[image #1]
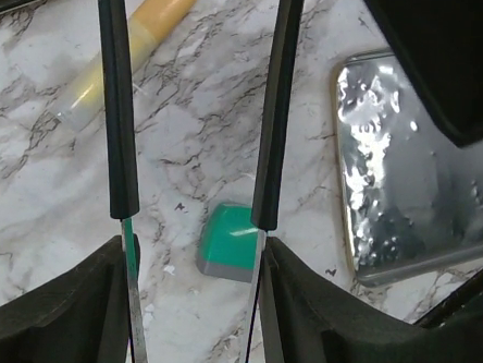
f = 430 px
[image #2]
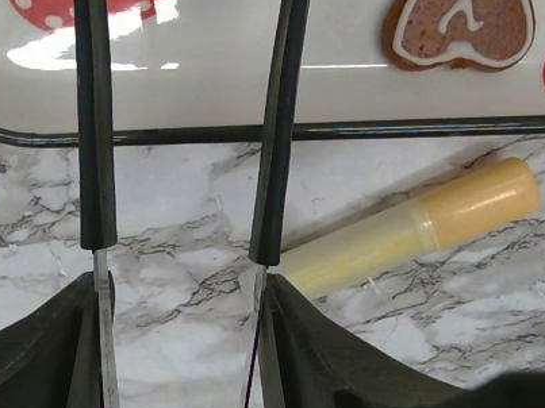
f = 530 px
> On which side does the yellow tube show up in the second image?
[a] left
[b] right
b
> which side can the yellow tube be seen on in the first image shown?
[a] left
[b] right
a
